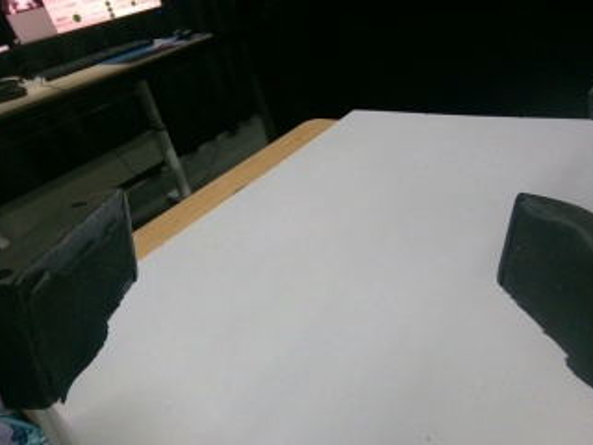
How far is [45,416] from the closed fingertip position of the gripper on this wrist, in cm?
17.6

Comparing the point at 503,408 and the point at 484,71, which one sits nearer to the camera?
the point at 503,408

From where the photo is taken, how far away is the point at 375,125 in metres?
0.607

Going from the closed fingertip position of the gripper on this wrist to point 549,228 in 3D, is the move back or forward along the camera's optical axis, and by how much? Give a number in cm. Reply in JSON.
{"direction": "back", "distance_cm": 3.3}

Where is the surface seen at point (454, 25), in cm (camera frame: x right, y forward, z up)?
(41.0, 104.6, 51.1)

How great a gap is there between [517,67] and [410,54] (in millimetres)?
294

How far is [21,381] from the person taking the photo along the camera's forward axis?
64mm

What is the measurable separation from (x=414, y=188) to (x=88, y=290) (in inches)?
15.77

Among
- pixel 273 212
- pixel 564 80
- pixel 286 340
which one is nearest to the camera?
pixel 286 340

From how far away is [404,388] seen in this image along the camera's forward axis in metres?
0.250

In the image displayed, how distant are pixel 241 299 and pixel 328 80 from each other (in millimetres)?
1192

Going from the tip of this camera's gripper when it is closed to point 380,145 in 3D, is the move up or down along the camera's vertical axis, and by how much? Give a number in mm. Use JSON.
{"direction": "up", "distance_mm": 105}

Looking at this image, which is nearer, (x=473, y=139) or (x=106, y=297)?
(x=106, y=297)

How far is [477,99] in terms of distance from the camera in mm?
1095

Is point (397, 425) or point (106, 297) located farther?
point (397, 425)

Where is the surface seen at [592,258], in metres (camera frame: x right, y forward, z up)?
(0.051, 0.070, -0.006)

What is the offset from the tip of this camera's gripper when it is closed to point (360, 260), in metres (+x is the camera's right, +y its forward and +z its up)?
(0.049, 0.246, -0.032)

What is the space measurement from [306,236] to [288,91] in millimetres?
1187

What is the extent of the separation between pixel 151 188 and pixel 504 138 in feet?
6.463

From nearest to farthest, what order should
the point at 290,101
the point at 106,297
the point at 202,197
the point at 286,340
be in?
the point at 106,297, the point at 286,340, the point at 202,197, the point at 290,101

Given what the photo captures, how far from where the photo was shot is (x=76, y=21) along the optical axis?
57.00 inches

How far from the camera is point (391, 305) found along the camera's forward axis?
0.307 m

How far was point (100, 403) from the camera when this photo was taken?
28.4 centimetres

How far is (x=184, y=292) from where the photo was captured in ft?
1.215

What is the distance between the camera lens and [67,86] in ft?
3.485

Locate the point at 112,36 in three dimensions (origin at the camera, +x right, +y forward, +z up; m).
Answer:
(-0.738, 1.582, 0.745)

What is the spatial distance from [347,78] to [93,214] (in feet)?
4.461
